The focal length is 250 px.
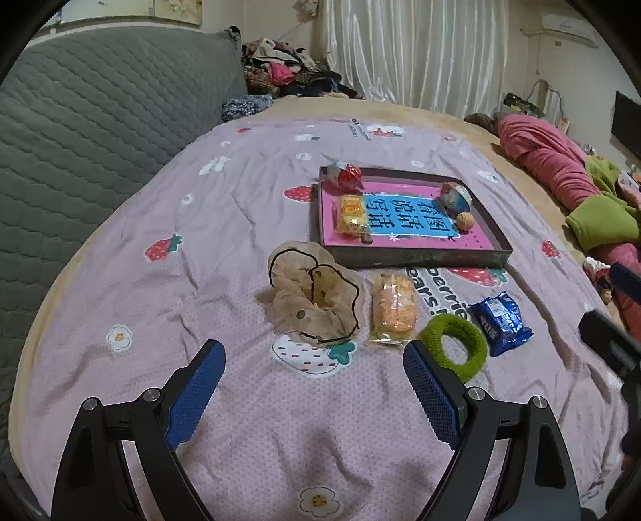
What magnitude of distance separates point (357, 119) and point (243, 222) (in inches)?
31.64

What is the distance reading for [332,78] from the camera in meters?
1.661

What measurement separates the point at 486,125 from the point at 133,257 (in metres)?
1.965

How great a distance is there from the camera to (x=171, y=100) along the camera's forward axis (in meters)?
0.594

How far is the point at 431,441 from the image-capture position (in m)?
0.159

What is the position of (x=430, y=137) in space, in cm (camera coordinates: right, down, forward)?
(40.0, -48.2, 71.0)

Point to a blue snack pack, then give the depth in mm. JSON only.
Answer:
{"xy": [501, 323], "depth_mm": 215}

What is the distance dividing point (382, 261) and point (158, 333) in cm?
28.3

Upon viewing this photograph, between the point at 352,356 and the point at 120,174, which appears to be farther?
the point at 120,174

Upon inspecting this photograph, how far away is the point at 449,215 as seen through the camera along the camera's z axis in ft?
1.297

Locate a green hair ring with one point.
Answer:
(455, 347)

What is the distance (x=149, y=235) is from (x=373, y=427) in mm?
408

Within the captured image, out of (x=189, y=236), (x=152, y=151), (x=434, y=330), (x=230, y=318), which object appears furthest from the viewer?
(x=152, y=151)

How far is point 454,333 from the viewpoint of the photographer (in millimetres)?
232

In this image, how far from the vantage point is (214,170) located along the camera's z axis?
492mm

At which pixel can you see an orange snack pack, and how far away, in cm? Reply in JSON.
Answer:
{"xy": [393, 309], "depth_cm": 23.6}

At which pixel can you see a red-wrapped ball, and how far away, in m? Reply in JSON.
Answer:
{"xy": [345, 174], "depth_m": 0.398}

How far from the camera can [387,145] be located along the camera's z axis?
0.599m

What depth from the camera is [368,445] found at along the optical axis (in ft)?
0.536

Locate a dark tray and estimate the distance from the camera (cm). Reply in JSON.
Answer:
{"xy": [409, 257], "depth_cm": 30.6}

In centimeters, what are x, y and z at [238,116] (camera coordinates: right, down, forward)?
(-37.8, -76.2, 97.1)

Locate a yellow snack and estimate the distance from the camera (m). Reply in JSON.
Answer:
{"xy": [353, 215], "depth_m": 0.340}

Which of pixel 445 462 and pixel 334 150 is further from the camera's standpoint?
pixel 334 150
